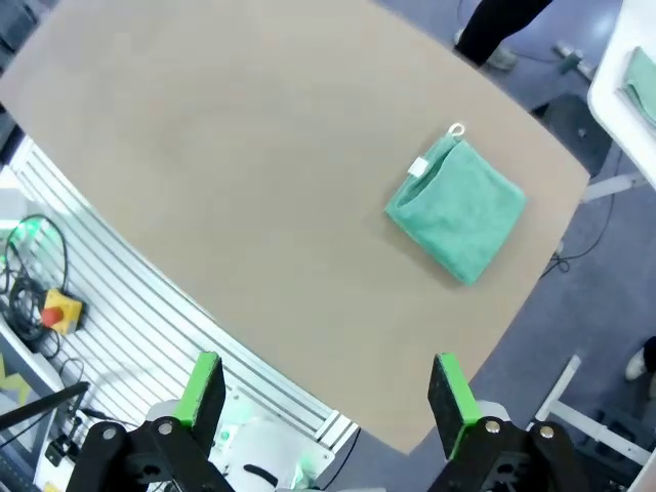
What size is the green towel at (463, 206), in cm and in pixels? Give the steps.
True size ≈ 18.5 cm
Edges: (414, 162), (503, 243)
Size in pixels = √((503 − 414)² + (243 − 162)²) = 120 px
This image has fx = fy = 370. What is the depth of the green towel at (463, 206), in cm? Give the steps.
Distance = focal length × true size / size in pixels = 370 × 18.5 / 120 = 57.0 cm
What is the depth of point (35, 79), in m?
0.558
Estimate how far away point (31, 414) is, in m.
0.418
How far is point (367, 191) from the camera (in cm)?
55.7
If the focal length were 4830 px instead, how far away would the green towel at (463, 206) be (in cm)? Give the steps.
Distance = focal length × true size / size in pixels = 4830 × 18.5 / 120 = 744.6 cm
